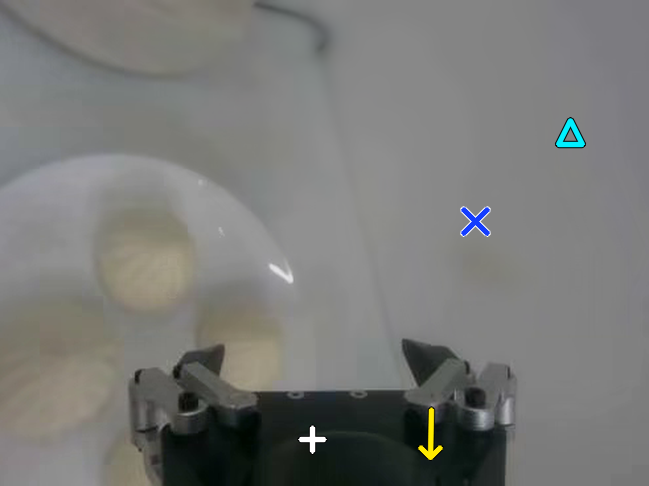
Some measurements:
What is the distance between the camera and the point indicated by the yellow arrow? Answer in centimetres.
Approximately 13.4cm
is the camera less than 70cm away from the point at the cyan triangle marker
Yes
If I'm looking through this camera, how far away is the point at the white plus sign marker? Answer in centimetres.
Approximately 13.7cm
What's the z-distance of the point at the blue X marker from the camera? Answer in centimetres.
Approximately 52.4cm
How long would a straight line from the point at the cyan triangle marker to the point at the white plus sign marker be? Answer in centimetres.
Approximately 45.2cm
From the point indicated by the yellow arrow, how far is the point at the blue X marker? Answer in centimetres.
Approximately 42.6cm
